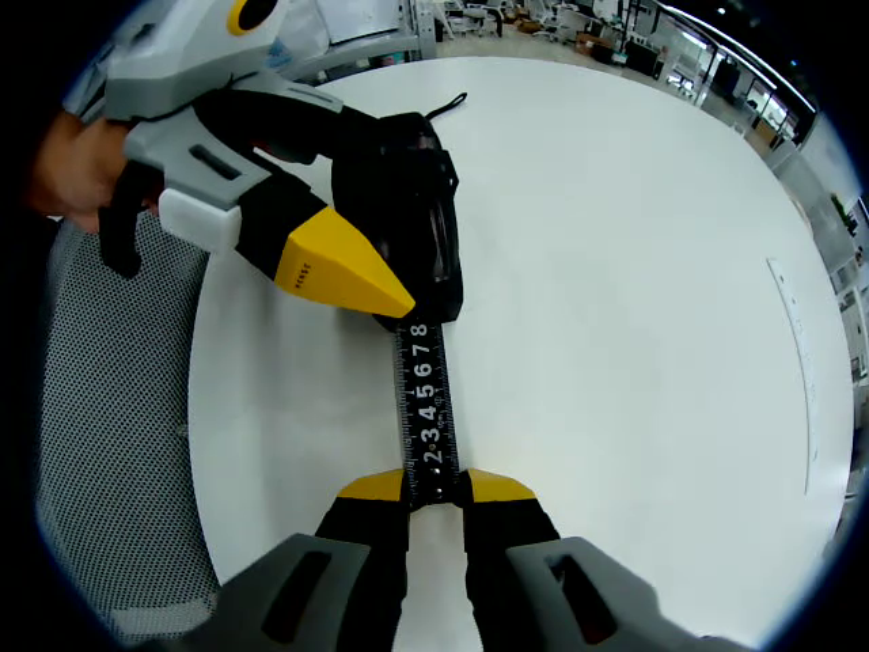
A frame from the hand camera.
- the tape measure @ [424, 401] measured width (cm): 2.3
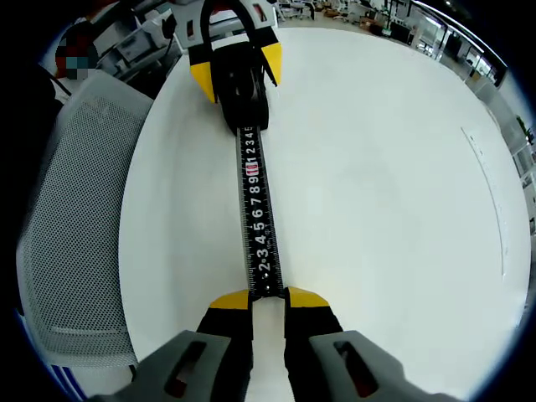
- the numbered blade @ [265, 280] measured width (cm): 2.3
